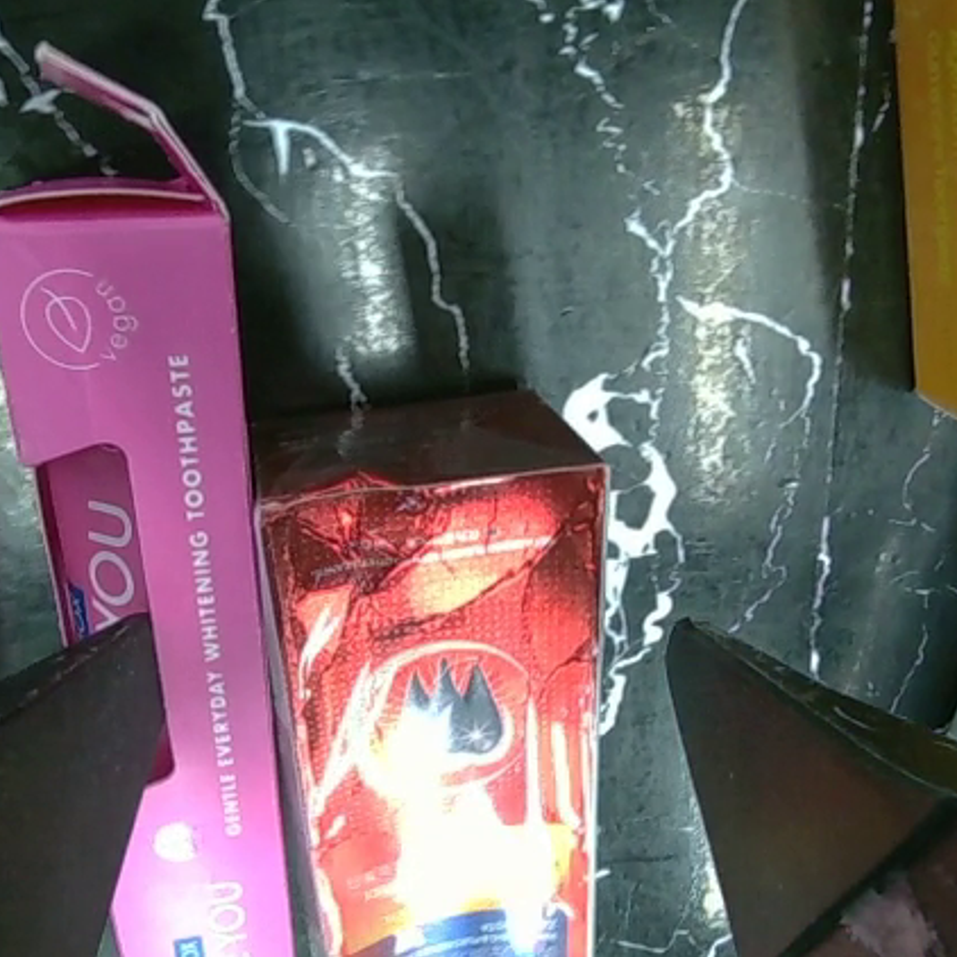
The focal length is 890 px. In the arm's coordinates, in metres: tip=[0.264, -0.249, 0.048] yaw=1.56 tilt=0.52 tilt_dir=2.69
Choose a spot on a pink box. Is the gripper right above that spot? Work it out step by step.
Pink box: pixel (209, 631)
Where the gripper would land: (416, 640)
Gap right in the picture: about -0.034 m
Gap up in the picture: about 0.003 m
Picture right, in the arm's axes = (cos(yaw), sin(yaw)) = (cos(1.56), sin(1.56)) = (0.011, 1.000)
Picture up, in the arm's axes = (-sin(yaw), cos(yaw)) = (-1.000, 0.011)
Move = gap right * picture right + gap up * picture up = -0.034 * (0.011, 1.000) + 0.003 * (-1.000, 0.011) = (-0.003, -0.034) m
Target = tip + move = (0.264, -0.249) + (-0.003, -0.034) = (0.261, -0.283) m
Distance to move = sqrt((-0.003)^2 + (-0.034)^2) = 0.034 m
Lined up (within 0.02 m)? 0.034 >= 0.02, so no
